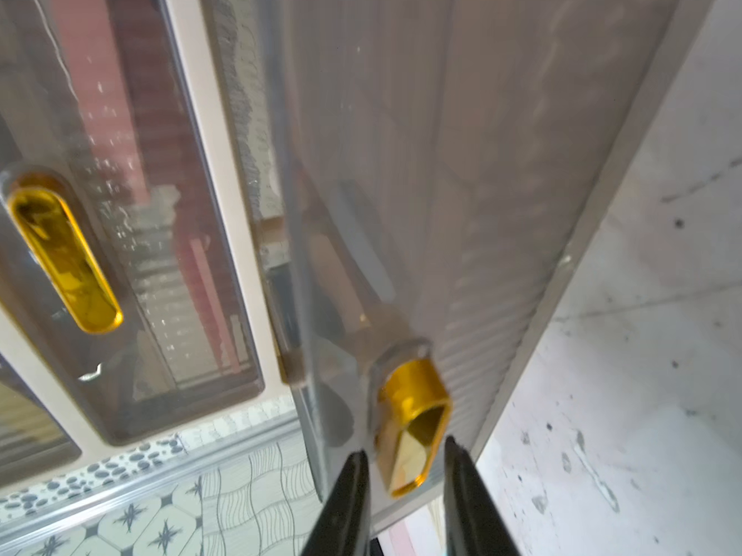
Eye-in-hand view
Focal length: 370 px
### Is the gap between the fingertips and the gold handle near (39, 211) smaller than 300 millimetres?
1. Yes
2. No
1. Yes

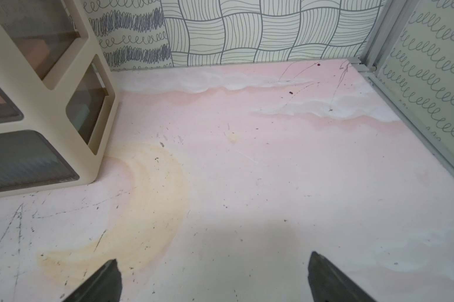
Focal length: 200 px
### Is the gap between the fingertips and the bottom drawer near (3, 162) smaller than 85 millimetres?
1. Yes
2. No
2. No

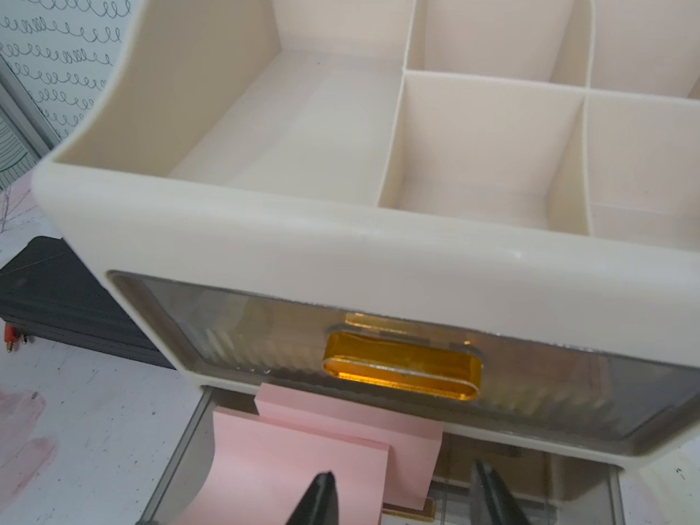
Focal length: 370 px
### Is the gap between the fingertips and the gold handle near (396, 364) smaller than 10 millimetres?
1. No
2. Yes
1. No

